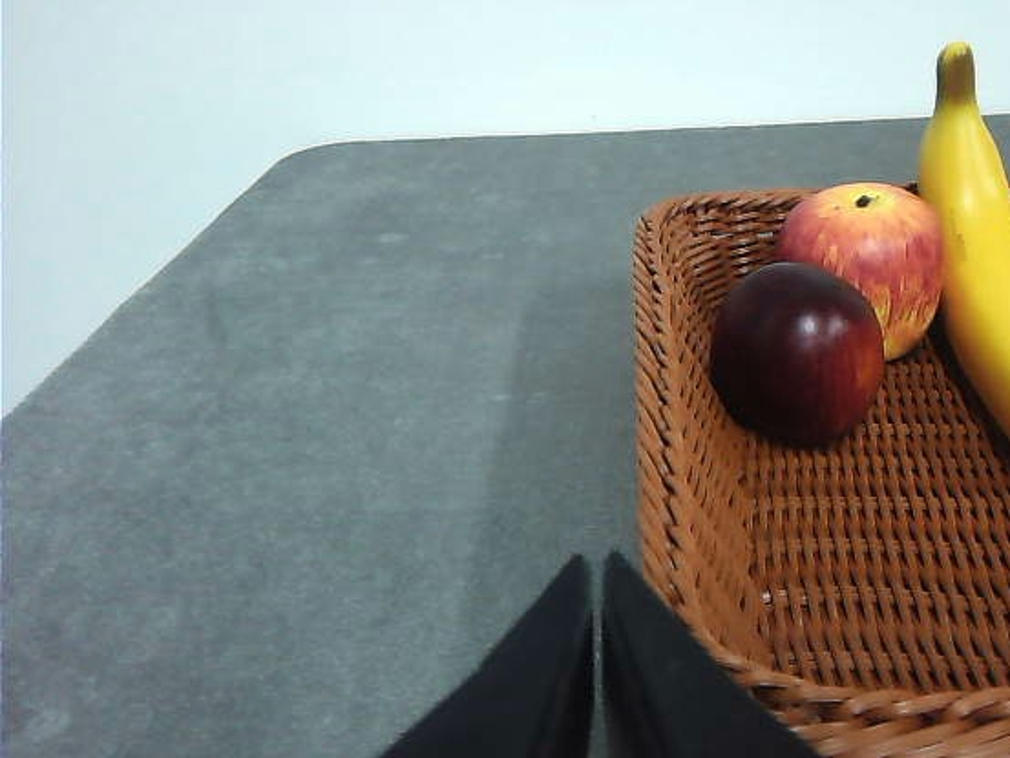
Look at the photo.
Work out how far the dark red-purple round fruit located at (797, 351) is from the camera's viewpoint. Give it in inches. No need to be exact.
The dark red-purple round fruit located at (797, 351) sits about 11in away.
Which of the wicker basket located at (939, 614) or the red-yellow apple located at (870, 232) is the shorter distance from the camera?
The wicker basket is closest.
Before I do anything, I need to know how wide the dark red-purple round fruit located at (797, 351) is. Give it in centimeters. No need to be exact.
Something like 6cm.
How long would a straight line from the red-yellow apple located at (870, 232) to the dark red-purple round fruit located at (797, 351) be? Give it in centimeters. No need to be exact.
Approximately 7cm.
